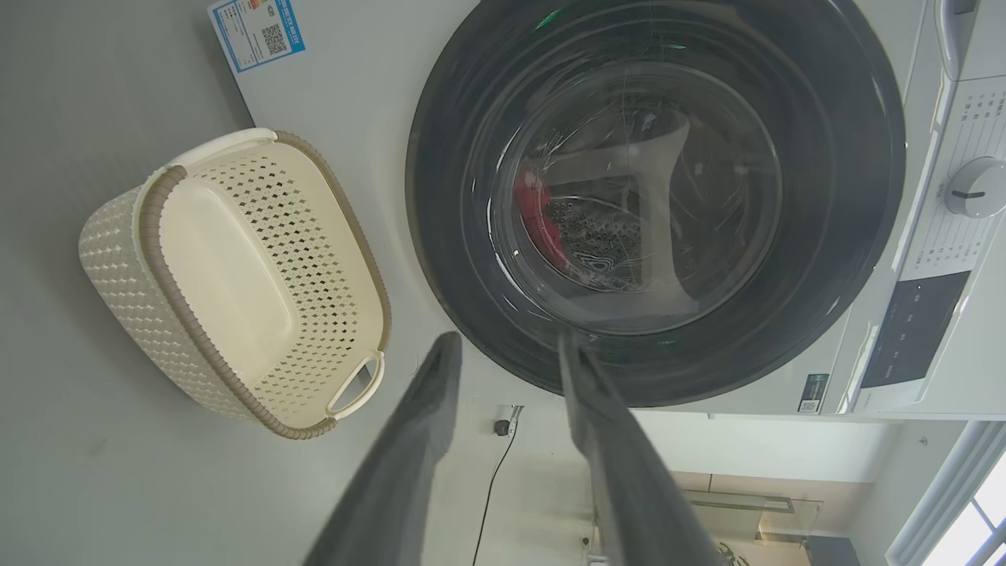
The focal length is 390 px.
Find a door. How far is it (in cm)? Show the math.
Pixel: (833, 235)
Edges: (406, 203), (898, 203)
Apparent size = 898 − 406 = 492 px
Physical size ≈ 43.0 cm
Distance from the camera = focal length × physical size / apparent size = 390 × 43.0 / 492 = 34.1 cm
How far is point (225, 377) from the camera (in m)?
0.295
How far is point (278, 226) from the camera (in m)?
0.419
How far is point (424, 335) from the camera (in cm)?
50.9
